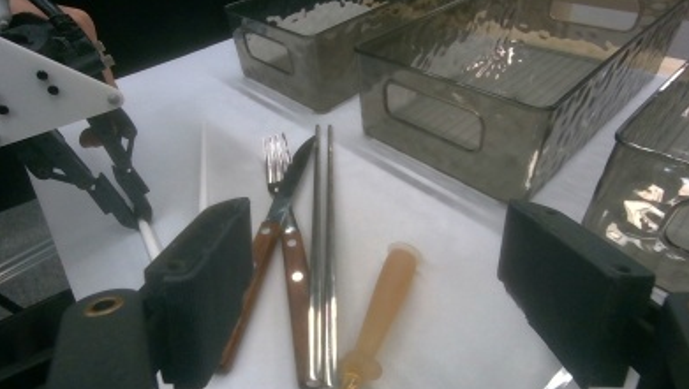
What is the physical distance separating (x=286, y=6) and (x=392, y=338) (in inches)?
16.07

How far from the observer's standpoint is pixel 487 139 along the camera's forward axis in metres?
0.239

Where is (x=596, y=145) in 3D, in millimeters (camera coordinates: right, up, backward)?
(196, 38, -298)

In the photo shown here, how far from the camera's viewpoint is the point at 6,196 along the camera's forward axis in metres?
1.155

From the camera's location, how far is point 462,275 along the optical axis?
0.730 ft

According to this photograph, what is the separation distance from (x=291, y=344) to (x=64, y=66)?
0.187 m

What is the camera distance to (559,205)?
256mm

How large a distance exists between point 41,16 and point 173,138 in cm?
16.4

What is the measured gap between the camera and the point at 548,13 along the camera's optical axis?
1.352ft

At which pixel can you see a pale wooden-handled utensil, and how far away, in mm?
(386,301), 207 mm

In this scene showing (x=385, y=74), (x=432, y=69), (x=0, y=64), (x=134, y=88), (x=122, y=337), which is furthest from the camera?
(x=134, y=88)

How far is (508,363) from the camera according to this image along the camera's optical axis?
0.183 m

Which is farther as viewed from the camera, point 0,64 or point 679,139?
point 679,139

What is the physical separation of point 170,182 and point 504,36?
0.390 meters

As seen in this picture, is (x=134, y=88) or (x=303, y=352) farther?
(x=134, y=88)

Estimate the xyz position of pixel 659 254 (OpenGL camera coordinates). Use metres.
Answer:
(0.157, -0.030, -0.190)

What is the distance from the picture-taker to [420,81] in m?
0.256

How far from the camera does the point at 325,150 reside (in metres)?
0.328

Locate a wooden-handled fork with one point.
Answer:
[274, 155]

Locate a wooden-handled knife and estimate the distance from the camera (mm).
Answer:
(296, 249), 236 mm
